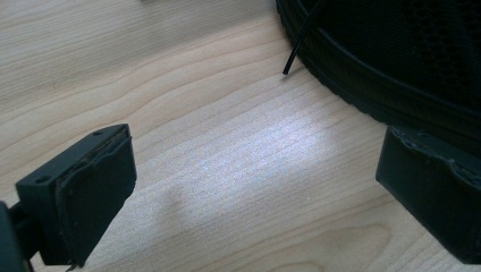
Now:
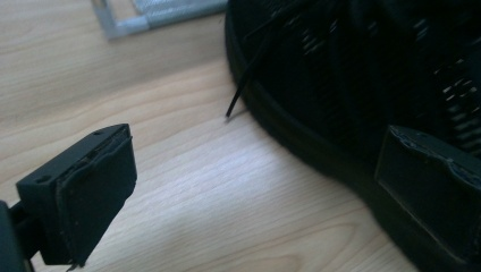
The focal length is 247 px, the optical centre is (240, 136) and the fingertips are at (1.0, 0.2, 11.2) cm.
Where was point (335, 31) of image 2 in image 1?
out of view
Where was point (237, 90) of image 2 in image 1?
[296, 42]
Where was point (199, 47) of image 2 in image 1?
[242, 2]
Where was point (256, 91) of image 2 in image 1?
[321, 40]
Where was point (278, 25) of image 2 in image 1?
out of view
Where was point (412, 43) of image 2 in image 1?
out of view
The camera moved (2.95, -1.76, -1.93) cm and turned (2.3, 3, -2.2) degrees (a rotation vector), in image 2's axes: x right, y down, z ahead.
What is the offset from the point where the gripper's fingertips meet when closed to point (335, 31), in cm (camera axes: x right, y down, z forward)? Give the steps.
In image 1: out of view, so can't triangulate
Depth ~ 13.5 cm
Right of the camera = (x - centre x) * depth / focal length = (335 - 240) * 13.5 / 247 = 5.2 cm
Down from the camera = (y - centre y) * depth / focal length = (31 - 136) * 13.5 / 247 = -5.7 cm
Offset = (right, down, depth) - fingertips = (5.2, -5.7, 13.5) - (1.0, 0.2, 11.2) = (4.2, -5.9, 2.3) cm
Between the fingers? no
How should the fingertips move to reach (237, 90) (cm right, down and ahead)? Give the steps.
In image 1: (296, 42)
Lens distortion: small
Without the rotation = (296, 42) rotated by (-2.3, -3, 2.2) degrees = (285, 56)
Disparity in x = 285 - 237 = 48 px
Pixels from centre = 285 - 240 = 45 px
Depth = (focal length * move right - pixels from centre * move ahead) / disparity = (247 * 2.95 - 45 * (-1.93)) / 48 = (728.65 - (-86.85)) / 48 = 815.5 / 48 = 17.0 cm
Right of the camera = (x - centre x) * depth / focal length = (237 - 240) * 17.0 / 247 = -0.2 cm
Down from the camera = (y - centre y) * depth / focal length = (90 - 136) * 17.0 / 247 = -3.2 cm
Offset = (right, down, depth) - fingertips = (-0.2, -3.2, 17.0) - (1.0, 0.2, 11.2) = (-1.2, -3.4, 5.8) cm
Between the fingers? no
